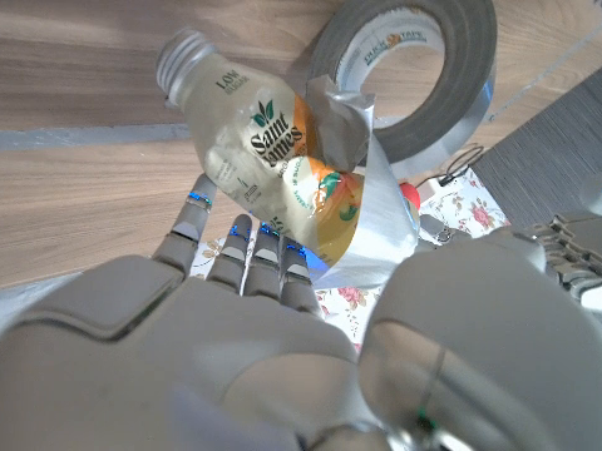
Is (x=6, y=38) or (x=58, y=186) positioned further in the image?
(x=58, y=186)

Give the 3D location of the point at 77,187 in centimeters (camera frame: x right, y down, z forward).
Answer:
(-21.3, -3.4, 25.0)

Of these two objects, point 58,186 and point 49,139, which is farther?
point 58,186

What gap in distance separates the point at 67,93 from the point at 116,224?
0.584ft

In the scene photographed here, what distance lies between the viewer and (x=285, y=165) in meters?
0.128

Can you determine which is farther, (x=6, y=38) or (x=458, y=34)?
(x=458, y=34)

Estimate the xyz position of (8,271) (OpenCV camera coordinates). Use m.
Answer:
(-0.351, 0.051, 0.305)

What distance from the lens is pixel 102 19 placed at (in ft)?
0.518

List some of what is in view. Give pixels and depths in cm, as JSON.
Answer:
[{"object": "bottle", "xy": [272, 160], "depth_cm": 12.8}]

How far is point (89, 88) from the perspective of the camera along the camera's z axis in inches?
7.28

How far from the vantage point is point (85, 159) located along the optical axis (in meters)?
0.230

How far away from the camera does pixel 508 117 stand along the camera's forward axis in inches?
23.95

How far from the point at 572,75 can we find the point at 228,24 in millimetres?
680

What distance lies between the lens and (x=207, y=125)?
129mm

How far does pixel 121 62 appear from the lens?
0.181m

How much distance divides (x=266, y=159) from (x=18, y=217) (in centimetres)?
28.3

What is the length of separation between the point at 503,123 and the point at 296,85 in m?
0.558

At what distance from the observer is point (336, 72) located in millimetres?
229
